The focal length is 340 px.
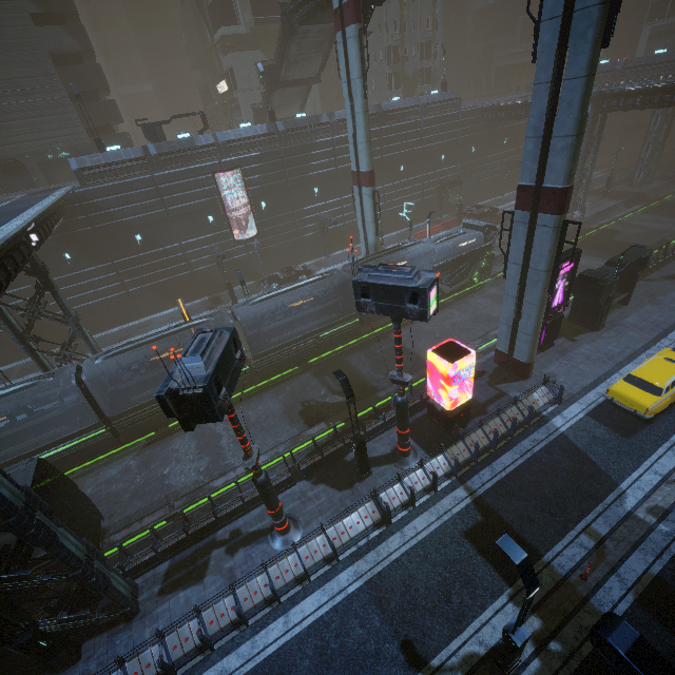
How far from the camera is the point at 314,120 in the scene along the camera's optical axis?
112ft

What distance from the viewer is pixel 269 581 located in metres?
11.5

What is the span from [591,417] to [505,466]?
5416mm

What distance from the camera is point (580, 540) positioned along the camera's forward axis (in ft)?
40.0

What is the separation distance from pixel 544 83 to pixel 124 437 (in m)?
26.1

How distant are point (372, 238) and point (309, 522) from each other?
2065 centimetres

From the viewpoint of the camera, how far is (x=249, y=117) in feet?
156

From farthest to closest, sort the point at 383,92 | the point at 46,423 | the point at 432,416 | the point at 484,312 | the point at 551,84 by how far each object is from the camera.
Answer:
the point at 383,92 > the point at 484,312 > the point at 46,423 > the point at 432,416 > the point at 551,84

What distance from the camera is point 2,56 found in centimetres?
2928

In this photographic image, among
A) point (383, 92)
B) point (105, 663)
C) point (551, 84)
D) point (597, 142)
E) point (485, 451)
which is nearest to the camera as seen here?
point (105, 663)

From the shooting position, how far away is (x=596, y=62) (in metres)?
11.5

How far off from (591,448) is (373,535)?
34.2 ft

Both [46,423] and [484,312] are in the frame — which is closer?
[46,423]

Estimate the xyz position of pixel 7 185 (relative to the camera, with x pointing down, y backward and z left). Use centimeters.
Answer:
(-1503, -3328, 3250)

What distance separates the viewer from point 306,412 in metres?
21.0

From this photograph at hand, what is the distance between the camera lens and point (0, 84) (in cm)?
2989

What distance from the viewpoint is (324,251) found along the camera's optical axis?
131 feet

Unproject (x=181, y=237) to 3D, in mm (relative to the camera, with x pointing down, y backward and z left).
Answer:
(-9533, -32281, 14880)

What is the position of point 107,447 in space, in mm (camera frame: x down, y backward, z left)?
(6271, -19203, 13112)

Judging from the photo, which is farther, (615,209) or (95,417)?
(615,209)

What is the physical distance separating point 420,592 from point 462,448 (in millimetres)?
5984

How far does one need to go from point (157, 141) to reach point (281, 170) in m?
11.1

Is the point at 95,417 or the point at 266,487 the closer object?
the point at 266,487
